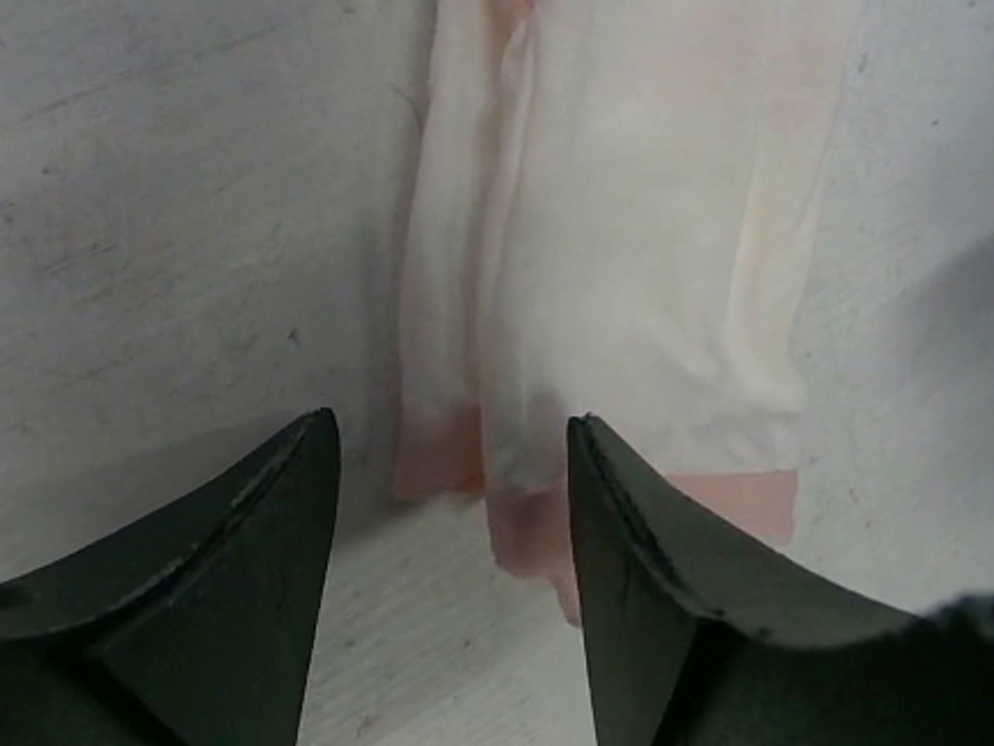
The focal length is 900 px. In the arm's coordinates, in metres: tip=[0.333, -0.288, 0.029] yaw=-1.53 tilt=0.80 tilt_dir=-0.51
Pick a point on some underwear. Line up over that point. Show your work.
Underwear: pixel (628, 179)
Spot straight below the gripper: (429, 411)
Offset right in the picture ≈ 0.039 m
Offset up in the picture ≈ 0.039 m
Picture right, in the arm's axes = (cos(yaw), sin(yaw)) = (cos(-1.53), sin(-1.53)) = (0.041, -0.999)
Picture up, in the arm's axes = (-sin(yaw), cos(yaw)) = (0.999, 0.041)
Move = offset right × picture right + offset up × picture up = 0.039 × (0.041, -0.999) + 0.039 × (0.999, 0.041) = (0.041, -0.037) m
New position = tip + move = (0.333, -0.288) + (0.041, -0.037) = (0.374, -0.325) m
Distance to move = √(0.041² + (-0.037)²) = 0.055 m
Already lined up (within 0.02 m)? 0.055 ≥ 0.02, so no
